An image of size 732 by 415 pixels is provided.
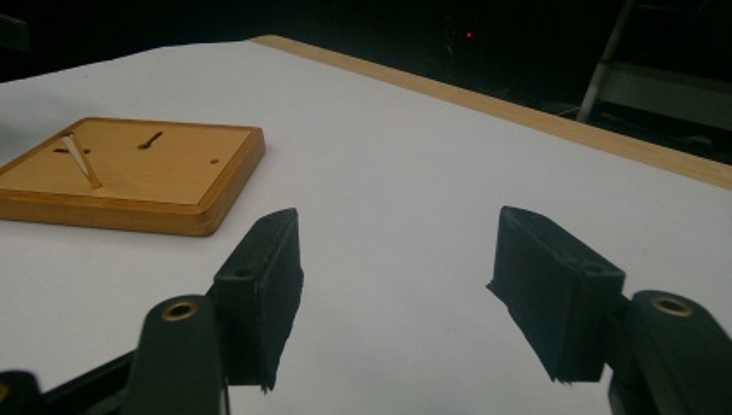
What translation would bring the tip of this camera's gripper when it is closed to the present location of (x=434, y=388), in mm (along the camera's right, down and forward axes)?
(23, 78, 62)

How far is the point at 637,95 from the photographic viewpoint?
53.98 inches

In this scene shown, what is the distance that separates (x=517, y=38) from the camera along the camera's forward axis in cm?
162.5

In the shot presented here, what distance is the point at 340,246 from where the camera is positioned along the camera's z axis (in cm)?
24.6

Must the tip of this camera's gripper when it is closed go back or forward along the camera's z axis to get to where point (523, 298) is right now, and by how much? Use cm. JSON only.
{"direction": "back", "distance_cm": 2.5}

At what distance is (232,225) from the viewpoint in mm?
258

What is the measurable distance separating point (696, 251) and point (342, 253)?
0.774 ft

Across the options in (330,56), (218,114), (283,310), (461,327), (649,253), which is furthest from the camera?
(330,56)

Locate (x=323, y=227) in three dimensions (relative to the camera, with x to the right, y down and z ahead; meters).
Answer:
(-0.029, 0.014, 0.259)

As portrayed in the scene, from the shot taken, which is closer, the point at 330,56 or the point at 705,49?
the point at 330,56

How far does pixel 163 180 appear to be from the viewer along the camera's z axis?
0.871 ft

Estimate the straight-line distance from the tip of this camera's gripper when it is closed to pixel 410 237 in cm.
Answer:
14.3

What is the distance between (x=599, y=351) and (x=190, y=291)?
8.06 inches

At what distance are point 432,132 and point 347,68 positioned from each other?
0.200 meters

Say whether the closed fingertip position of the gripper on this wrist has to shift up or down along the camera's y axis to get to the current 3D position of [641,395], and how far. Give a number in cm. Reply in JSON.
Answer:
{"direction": "down", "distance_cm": 2.4}

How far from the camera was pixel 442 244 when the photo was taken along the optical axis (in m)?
0.249

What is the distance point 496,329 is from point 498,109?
0.304m

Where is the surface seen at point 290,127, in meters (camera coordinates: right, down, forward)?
(-0.073, -0.079, 0.370)

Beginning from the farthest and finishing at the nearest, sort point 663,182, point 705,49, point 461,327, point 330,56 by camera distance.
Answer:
point 705,49
point 330,56
point 663,182
point 461,327

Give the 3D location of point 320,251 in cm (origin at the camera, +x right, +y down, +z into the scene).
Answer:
(-2.9, 2.9, 24.2)

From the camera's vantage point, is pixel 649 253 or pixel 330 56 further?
pixel 330 56

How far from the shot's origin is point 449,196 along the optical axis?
29.0cm

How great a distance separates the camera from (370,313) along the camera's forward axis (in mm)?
206

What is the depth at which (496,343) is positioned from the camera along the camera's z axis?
0.194 meters

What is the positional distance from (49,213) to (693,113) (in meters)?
1.784

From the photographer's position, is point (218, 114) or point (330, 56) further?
point (330, 56)

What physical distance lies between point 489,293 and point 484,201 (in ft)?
0.290
